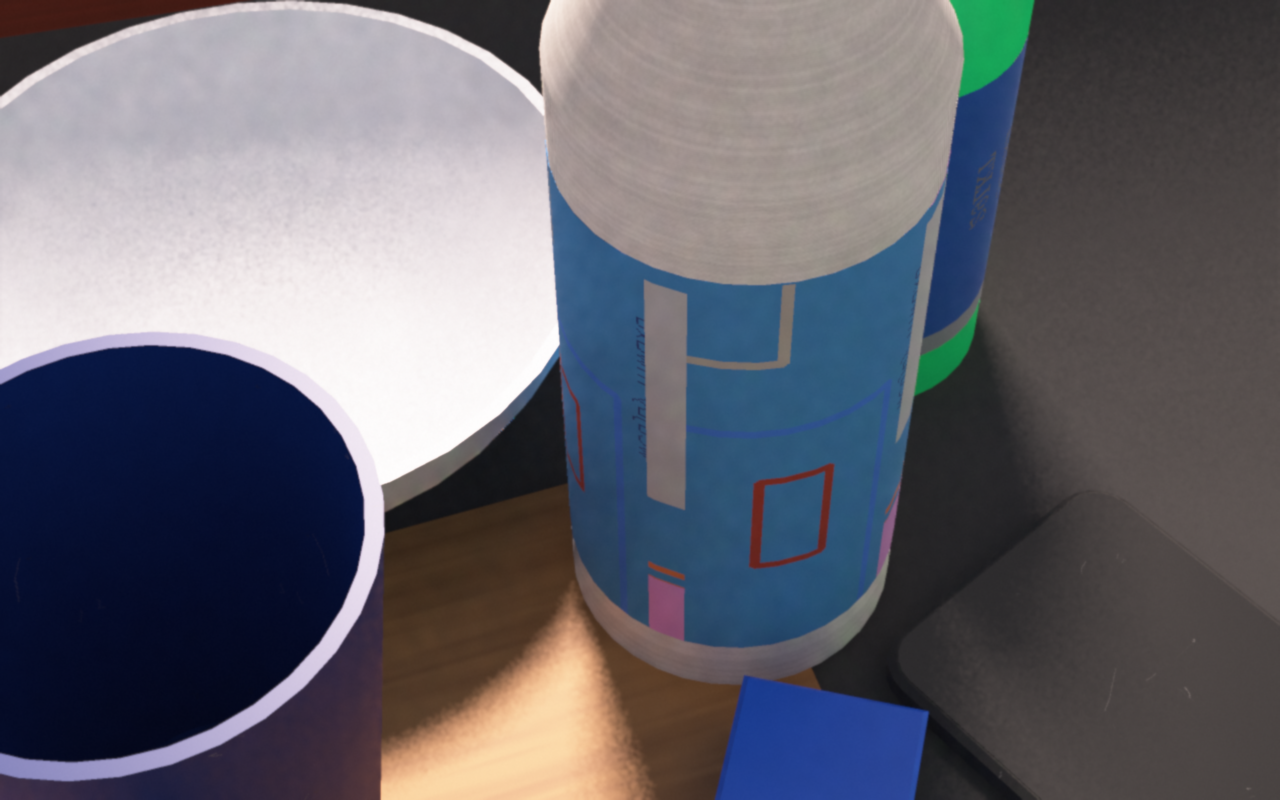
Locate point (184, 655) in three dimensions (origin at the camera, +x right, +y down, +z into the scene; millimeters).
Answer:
(-91, 51, 405)

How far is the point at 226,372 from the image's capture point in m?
0.349

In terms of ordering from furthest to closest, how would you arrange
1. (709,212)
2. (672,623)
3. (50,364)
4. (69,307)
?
(69,307)
(672,623)
(50,364)
(709,212)

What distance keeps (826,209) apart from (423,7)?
27.7 cm

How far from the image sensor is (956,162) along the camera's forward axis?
16.62 inches

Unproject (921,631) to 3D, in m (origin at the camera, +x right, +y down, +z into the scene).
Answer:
(0.060, 0.049, 0.432)

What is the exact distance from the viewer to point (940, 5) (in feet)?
1.073

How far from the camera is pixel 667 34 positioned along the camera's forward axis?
308 mm

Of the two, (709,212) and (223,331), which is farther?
(223,331)

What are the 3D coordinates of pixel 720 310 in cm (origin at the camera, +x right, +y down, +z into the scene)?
(1.3, -1.5, 33.6)

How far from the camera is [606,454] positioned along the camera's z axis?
1.265ft

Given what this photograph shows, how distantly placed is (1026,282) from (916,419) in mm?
52

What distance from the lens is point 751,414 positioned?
358mm

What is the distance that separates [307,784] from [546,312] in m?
0.155

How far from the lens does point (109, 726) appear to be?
40.4cm

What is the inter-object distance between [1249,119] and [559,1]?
0.269 meters

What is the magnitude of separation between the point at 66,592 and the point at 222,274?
13.8 centimetres

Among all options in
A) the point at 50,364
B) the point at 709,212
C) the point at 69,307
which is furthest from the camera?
the point at 69,307

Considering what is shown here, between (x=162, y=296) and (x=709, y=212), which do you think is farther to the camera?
(x=162, y=296)

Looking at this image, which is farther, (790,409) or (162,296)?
(162,296)

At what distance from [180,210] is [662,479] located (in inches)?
7.14

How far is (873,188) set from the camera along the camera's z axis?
1.052ft

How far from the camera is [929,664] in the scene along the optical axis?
0.427 m
